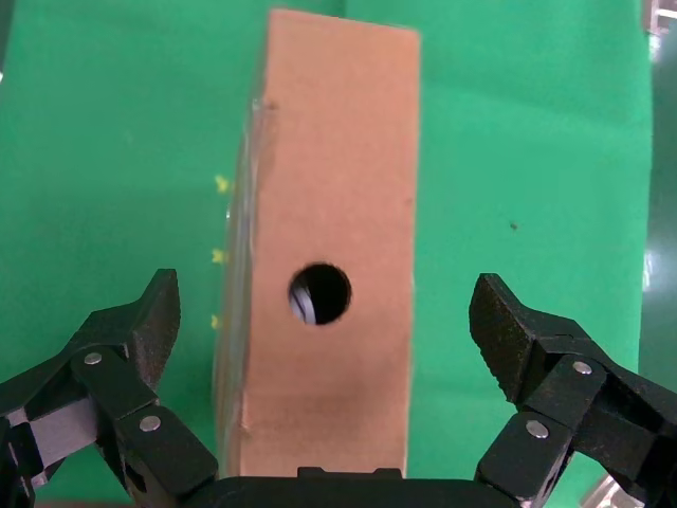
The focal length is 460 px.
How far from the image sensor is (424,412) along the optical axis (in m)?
0.41

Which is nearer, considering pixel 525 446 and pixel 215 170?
pixel 525 446

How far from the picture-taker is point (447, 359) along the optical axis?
1.354 feet

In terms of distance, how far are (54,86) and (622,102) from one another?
1.697ft

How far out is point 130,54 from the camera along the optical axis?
1.198 ft

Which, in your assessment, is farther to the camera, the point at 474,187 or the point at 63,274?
the point at 474,187

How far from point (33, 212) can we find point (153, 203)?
0.09 metres

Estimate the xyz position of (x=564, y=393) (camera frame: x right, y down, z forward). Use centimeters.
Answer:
(4.5, 2.8, 9.6)

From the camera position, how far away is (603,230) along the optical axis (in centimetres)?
45.4

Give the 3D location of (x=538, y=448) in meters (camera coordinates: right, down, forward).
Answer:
(0.034, 0.033, 0.082)

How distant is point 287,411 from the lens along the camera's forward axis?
132 millimetres

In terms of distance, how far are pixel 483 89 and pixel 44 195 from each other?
15.46 inches

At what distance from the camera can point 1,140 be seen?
0.34 meters

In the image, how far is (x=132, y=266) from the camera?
0.36m

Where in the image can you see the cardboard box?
[334, 191]

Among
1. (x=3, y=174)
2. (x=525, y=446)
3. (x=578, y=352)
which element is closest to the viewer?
(x=525, y=446)

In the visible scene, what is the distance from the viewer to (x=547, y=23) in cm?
46.2

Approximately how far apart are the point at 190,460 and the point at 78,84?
37.8 cm
